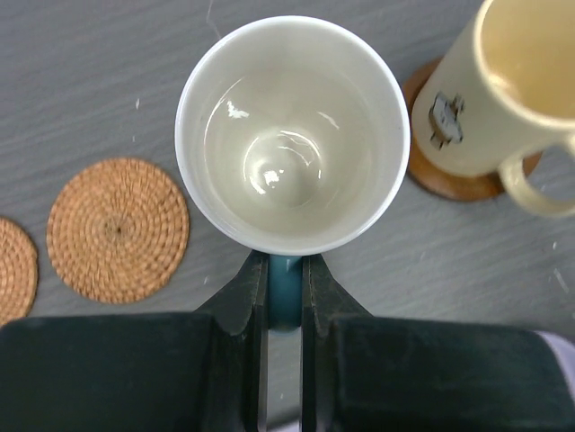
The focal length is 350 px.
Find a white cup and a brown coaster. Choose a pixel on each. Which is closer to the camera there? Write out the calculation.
White cup: at (292, 123), depth ≈ 15.9 cm
Brown coaster: at (119, 229), depth ≈ 25.5 cm
Comparison: 15.9 < 25.5
Answer: white cup
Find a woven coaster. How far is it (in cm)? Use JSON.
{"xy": [19, 256], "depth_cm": 25.6}
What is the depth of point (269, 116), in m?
0.155
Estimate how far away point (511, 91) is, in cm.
23.2
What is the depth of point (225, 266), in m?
0.254
